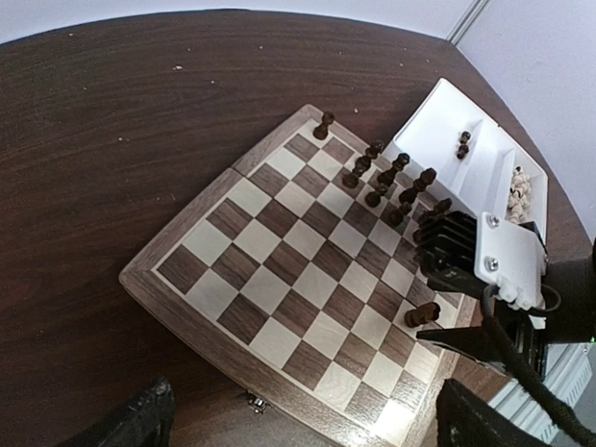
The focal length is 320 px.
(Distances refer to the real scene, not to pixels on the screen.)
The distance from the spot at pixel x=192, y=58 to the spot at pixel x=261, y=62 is 4 in.
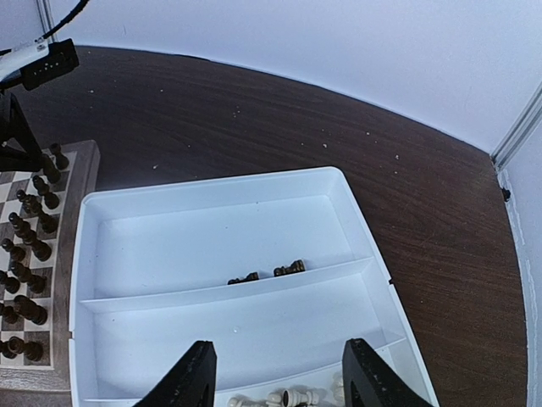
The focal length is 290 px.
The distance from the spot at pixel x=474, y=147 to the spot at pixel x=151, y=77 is 25 in.
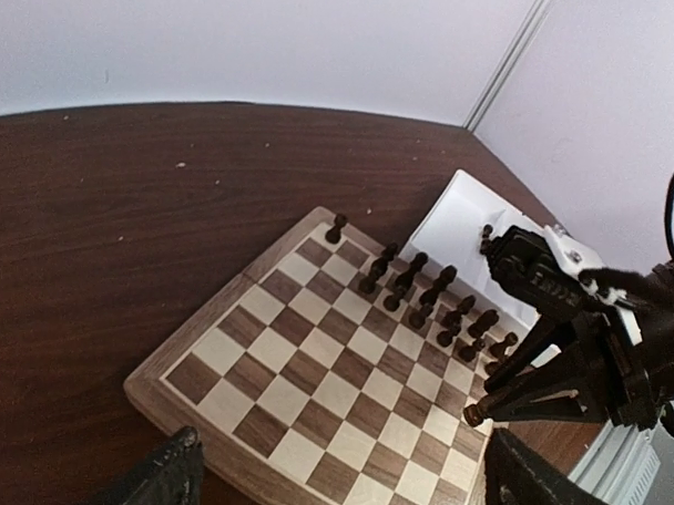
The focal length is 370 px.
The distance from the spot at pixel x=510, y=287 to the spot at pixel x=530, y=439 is 11 in.
